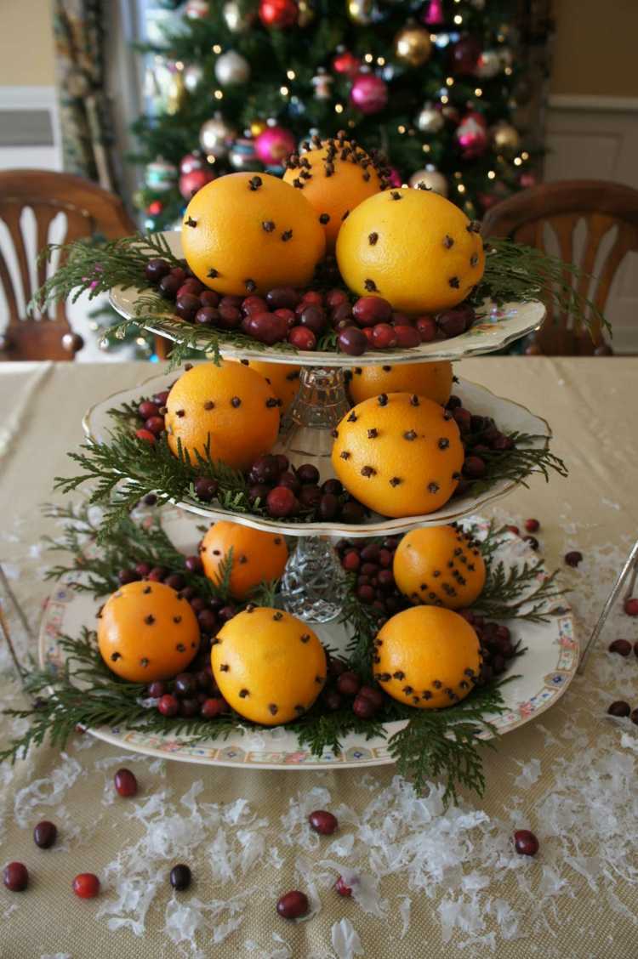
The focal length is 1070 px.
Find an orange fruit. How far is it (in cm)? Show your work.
Location: (250, 234)
Endpoints: (183, 226), (323, 246)
Size in the image = √((323 − 183)² + (246 − 226)²) = 141 px
Physical size ≈ 7.7 cm
Distance from the camera = focal length × physical size ÷ size in the image = 1070 × 7.7 ÷ 141 = 58.4 cm
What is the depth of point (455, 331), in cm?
58.2
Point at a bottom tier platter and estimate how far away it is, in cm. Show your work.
Location: (285, 743)
Endpoints: (43, 663), (572, 671)
Size in the image = √((572 − 43)² + (671 − 663)²) = 529 px
Physical size ≈ 34.1 cm
Distance from the camera = focal length × physical size ÷ size in the image = 1070 × 34.1 ÷ 529 = 69.0 cm
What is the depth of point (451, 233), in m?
0.570
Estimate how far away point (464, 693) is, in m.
0.665
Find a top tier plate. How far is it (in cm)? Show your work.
Location: (463, 346)
Endpoints: (113, 308), (532, 331)
Size in the image = √((532 − 113)² + (331 − 308)²) = 420 px
Physical size ≈ 22.2 cm
Distance from the camera = focal length × physical size ÷ size in the image = 1070 × 22.2 ÷ 420 = 56.6 cm
